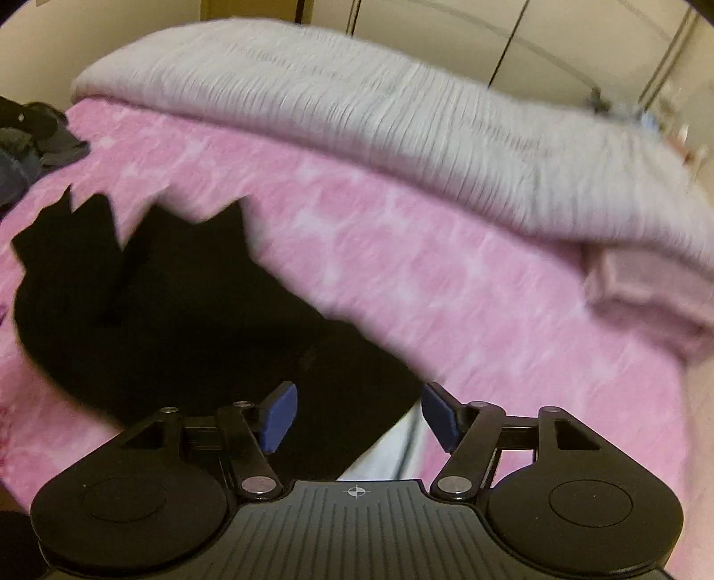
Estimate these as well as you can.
distance from camera to the point at (435, 298)? Tell me briefly.
Estimated at 20.1 inches.
distance from camera to the point at (105, 361)? Tell me briefly.
Estimated at 14.2 inches.
distance from camera to the point at (549, 365)? Tell me briefly.
Estimated at 19.2 inches.
distance from camera to the point at (475, 318)? Tell me briefly.
Estimated at 19.9 inches.
distance from camera to the point at (605, 160)? Tell me briefly.
Estimated at 20.3 inches.
distance from camera to the point at (255, 175)? Tell me briefly.
Estimated at 22.8 inches.
Depth reading at the point at (392, 266)? Tell me briefly.
The point at (392, 266) sits about 20.7 inches away.
Quick check: how far is the point at (255, 175) from the point at (549, 365)? Tell me briefly.
About 24.6 inches, straight-line.
